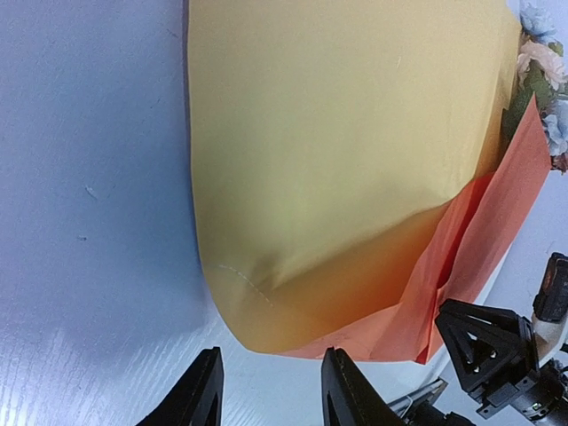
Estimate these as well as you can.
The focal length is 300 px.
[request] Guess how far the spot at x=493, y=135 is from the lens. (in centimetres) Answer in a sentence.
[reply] Judging by eye, the spot at x=493, y=135 is 24.8 cm from the camera.
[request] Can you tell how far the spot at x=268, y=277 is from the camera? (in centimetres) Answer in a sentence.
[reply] In this image, the depth of the spot at x=268, y=277 is roughly 11.7 cm.
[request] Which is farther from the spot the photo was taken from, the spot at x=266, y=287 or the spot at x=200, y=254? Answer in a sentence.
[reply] From the camera's viewpoint, the farther of the spot at x=266, y=287 and the spot at x=200, y=254 is the spot at x=266, y=287.
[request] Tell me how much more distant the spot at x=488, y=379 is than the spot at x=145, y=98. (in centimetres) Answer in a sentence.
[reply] Along the optical axis, the spot at x=488, y=379 lies beyond the spot at x=145, y=98 by 11.4 cm.
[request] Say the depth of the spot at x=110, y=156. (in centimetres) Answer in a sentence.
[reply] Judging by eye, the spot at x=110, y=156 is 7.1 cm from the camera.
